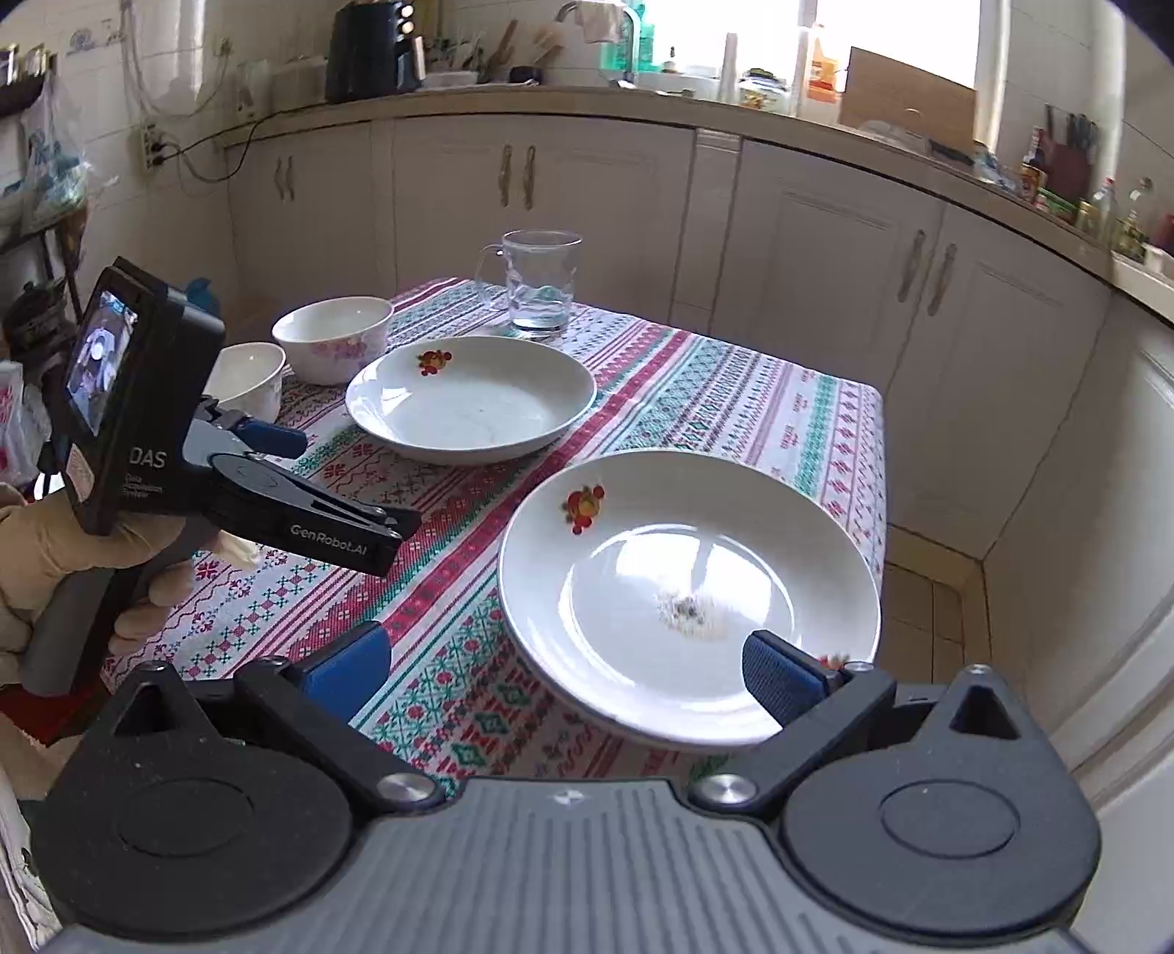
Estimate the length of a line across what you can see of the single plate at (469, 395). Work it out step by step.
Physical span ≈ 17.6 cm
Edges: (346, 395), (589, 404)
Apparent span = sqrt((589 - 346)^2 + (404 - 395)^2) = 243 px
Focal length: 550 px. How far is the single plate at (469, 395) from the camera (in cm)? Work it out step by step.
Distance from the camera = focal length * physical span / apparent span = 550 * 17.6 / 243 = 39.8 cm
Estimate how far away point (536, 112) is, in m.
0.903
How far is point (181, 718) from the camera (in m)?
0.063
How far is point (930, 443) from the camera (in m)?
0.918
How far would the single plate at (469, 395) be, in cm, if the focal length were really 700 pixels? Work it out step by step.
Distance from the camera = focal length * physical span / apparent span = 700 * 17.6 / 243 = 50.7 cm
